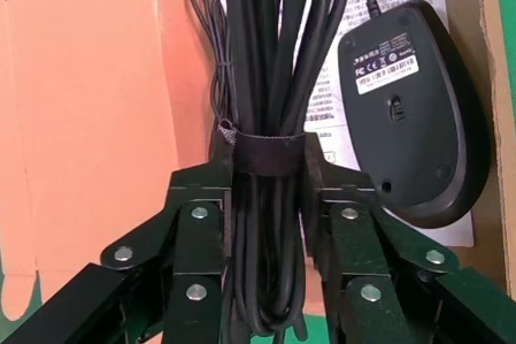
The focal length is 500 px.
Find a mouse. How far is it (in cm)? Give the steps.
Position in the image: (414, 113)
Edge pixels: (372, 18), (454, 219)
Span in the image = √((454 − 372)² + (219 − 18)²) = 217 px
Actual span ≈ 10.1 cm
Distance from the camera = focal length × actual span ÷ span in the image = 500 × 10.1 ÷ 217 = 23.3 cm
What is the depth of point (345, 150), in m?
0.271
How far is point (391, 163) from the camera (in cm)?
23.7
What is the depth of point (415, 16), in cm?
22.6
